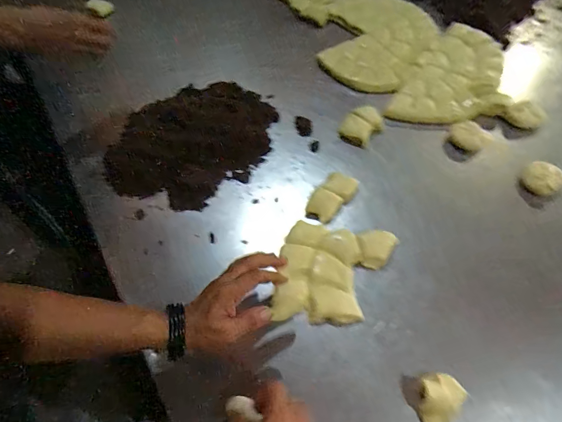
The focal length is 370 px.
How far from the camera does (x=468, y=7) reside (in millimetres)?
1174

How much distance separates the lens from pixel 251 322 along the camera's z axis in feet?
1.406

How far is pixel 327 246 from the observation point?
552mm

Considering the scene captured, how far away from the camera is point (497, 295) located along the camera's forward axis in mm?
505

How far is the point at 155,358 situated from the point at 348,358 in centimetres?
25.4

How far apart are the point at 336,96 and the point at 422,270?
400 millimetres

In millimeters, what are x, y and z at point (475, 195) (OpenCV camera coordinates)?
(304, -24, 586)

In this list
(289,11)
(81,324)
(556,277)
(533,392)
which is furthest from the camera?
(289,11)

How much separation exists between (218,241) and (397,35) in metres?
0.583

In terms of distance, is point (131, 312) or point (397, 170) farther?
point (397, 170)

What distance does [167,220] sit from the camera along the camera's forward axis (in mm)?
601

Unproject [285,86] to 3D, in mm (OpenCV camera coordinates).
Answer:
(9, -271, 816)

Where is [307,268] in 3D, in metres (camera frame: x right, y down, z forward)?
(0.038, 0.082, 0.537)

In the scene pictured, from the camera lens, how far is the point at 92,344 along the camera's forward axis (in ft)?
1.277

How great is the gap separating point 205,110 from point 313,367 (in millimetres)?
444

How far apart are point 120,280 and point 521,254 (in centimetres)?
58.5

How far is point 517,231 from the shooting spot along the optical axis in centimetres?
55.1

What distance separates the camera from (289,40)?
88.0cm

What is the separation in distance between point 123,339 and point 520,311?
494 millimetres

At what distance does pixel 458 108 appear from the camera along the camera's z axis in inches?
27.36

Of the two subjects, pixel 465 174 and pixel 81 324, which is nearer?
pixel 81 324

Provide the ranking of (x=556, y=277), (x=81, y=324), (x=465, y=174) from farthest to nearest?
(x=465, y=174)
(x=556, y=277)
(x=81, y=324)
